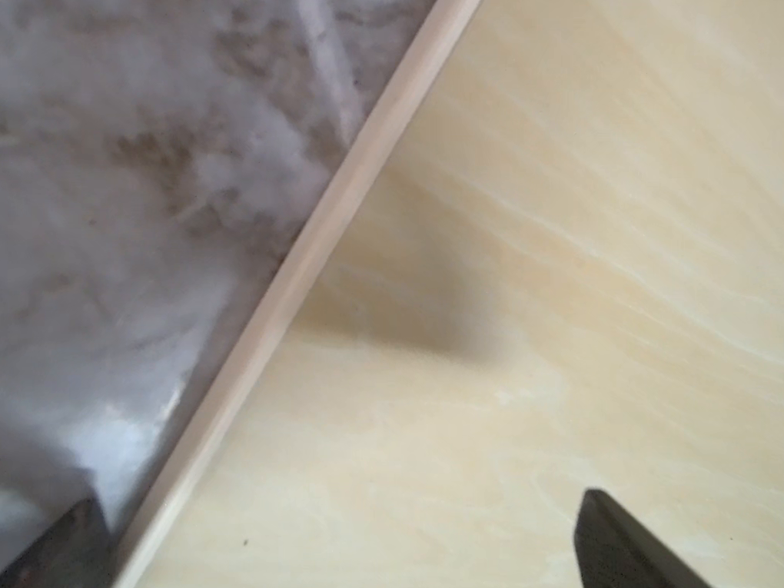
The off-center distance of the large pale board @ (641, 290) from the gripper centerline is 8 cm to the right.
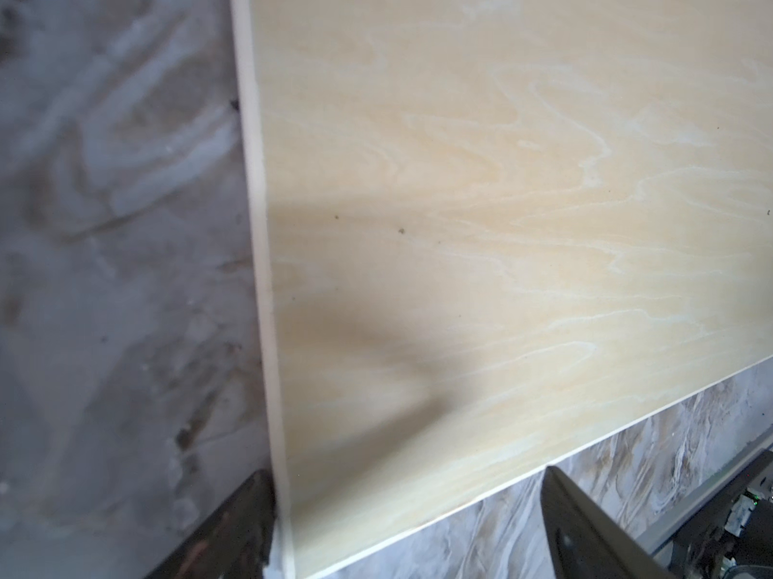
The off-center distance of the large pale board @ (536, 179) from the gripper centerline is 4 cm to the right.
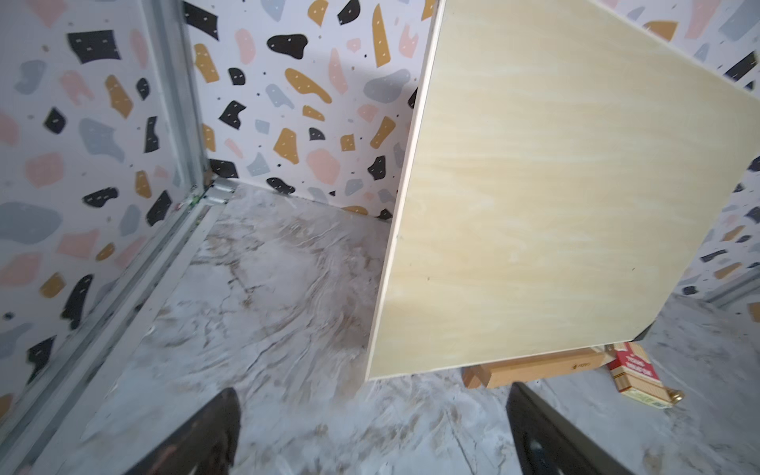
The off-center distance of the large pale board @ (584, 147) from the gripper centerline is 17 cm to the right.
